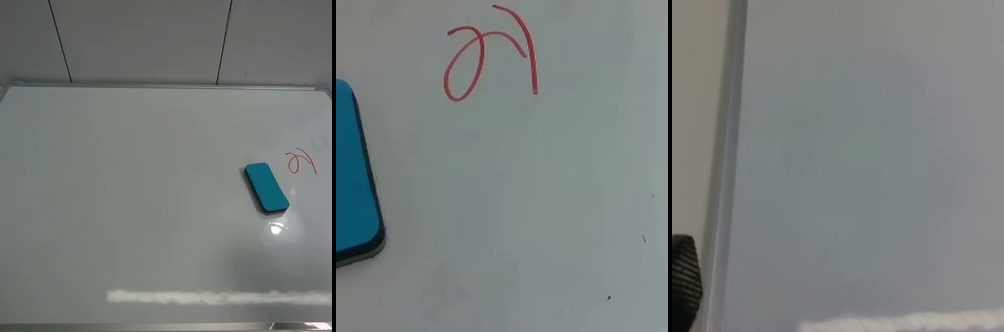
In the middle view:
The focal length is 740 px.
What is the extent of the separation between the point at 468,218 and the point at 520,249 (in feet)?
0.111

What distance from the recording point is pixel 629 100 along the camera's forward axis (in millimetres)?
427

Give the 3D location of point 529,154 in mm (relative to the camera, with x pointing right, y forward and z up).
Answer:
(16, 414, 6)

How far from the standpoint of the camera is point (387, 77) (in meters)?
0.457

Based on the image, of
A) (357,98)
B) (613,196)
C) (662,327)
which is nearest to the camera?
(662,327)

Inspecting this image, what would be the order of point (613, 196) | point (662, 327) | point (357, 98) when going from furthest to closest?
point (357, 98)
point (613, 196)
point (662, 327)

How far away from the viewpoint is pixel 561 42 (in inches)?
18.04

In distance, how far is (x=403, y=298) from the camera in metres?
0.375

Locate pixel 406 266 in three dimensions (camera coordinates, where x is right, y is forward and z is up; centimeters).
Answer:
(-4.9, 38.4, -5.1)

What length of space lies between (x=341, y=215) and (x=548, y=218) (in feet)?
0.352

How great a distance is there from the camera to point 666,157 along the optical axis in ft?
1.320

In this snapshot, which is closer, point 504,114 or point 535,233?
point 535,233

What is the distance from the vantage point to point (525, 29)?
46.4cm

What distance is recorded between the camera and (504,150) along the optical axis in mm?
418

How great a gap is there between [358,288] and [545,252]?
3.75 inches

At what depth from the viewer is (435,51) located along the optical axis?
1.526ft

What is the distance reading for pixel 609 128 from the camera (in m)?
0.418

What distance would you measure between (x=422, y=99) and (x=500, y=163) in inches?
2.68

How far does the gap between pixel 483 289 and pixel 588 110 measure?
0.124 m

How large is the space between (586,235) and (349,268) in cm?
12.3

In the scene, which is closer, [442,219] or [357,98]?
[442,219]

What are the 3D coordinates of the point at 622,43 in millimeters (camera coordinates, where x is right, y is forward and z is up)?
(74, 452, 76)

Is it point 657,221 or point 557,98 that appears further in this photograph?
point 557,98
